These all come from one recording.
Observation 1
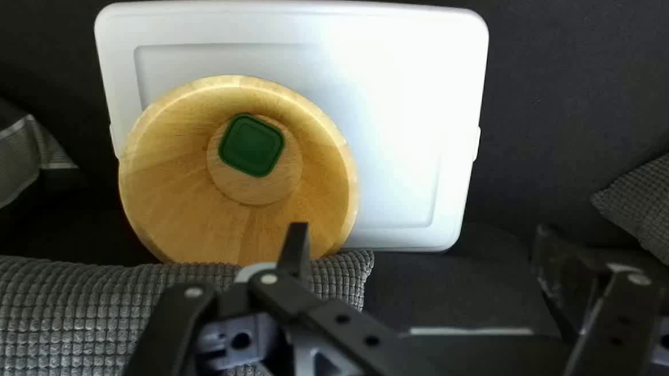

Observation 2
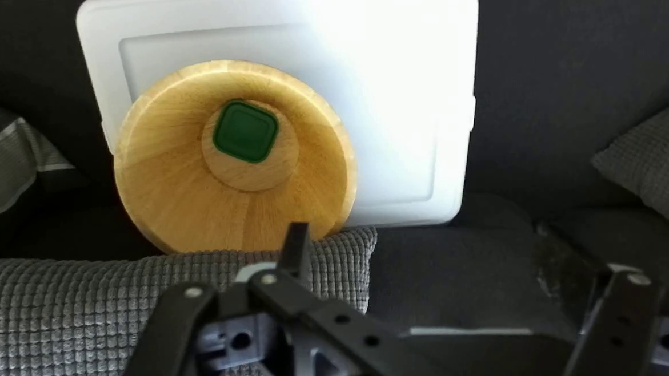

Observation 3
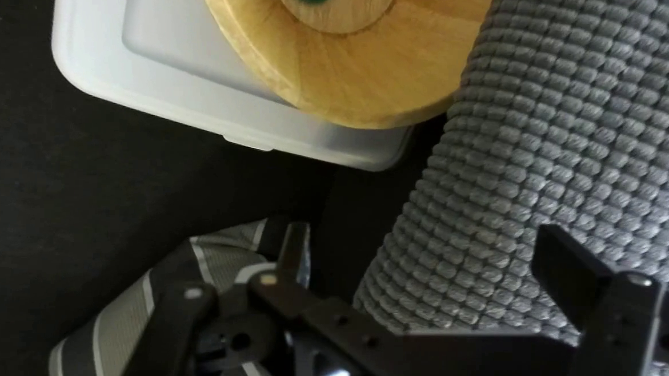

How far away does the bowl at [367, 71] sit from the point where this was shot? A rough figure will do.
~42 cm

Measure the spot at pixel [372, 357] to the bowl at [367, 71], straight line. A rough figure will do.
~38 cm

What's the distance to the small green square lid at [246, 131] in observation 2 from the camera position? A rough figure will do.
~66 cm

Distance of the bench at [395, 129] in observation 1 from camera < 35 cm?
no

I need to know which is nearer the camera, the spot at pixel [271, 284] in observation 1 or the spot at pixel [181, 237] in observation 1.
the spot at pixel [271, 284] in observation 1

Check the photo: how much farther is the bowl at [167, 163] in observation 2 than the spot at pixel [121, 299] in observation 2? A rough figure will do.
~17 cm

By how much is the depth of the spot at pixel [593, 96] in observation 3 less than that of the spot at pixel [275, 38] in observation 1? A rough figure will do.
39 cm

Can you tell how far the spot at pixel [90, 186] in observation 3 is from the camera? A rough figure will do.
~59 cm

